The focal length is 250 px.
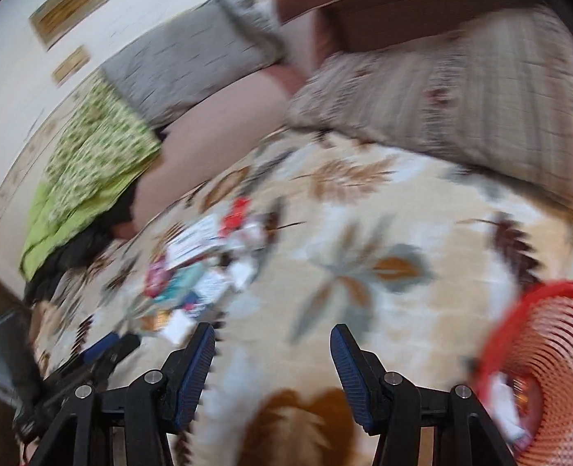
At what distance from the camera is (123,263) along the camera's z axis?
0.551 m

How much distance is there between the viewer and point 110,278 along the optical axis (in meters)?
0.525

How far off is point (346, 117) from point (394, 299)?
42.0cm

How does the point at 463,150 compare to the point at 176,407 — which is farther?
the point at 463,150

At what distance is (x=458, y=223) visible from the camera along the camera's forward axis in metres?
0.236

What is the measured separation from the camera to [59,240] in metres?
0.546

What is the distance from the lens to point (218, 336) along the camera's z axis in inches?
10.64

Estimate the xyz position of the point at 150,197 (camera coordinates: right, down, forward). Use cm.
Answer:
(-40.2, -11.4, 67.0)

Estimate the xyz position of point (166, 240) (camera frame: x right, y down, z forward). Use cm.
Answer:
(-26.3, 1.2, 51.1)

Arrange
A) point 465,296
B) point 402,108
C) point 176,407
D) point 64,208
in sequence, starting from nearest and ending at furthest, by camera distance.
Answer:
point 176,407 → point 465,296 → point 402,108 → point 64,208

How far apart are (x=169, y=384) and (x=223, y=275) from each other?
0.234 metres

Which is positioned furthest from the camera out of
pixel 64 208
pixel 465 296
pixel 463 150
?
pixel 64 208

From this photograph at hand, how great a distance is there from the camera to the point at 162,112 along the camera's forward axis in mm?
659

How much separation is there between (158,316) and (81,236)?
531 millimetres

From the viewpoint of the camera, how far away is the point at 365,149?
1.448 feet

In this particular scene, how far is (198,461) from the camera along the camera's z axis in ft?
0.531

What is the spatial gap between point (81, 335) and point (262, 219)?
483 mm

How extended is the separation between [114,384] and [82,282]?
18.74 inches

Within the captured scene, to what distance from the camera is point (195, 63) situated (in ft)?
2.148

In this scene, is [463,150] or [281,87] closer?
[463,150]

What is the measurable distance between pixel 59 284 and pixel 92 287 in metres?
0.192

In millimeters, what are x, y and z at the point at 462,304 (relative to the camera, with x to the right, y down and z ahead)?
(164, 59, 183)

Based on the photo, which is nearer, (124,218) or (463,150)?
(463,150)
